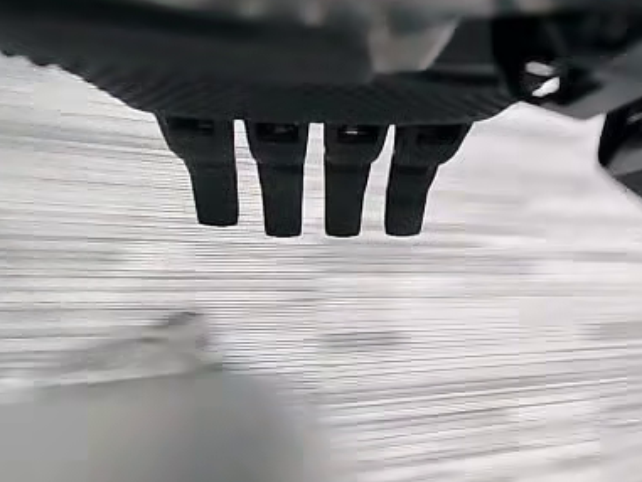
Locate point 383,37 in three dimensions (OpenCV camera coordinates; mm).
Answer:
(7, -23, 61)

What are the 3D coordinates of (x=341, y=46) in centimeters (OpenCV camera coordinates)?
(0.2, -2.3, 6.2)

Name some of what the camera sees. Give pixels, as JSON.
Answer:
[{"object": "floor", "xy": [556, 425]}]

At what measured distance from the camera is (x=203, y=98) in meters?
0.075

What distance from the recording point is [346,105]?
2.92 inches

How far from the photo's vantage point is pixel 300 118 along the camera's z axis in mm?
79

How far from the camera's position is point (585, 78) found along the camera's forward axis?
0.085m

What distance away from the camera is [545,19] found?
60mm

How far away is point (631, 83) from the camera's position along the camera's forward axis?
0.096 m

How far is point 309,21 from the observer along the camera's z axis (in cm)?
5.9

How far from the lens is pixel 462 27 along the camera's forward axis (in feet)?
0.199
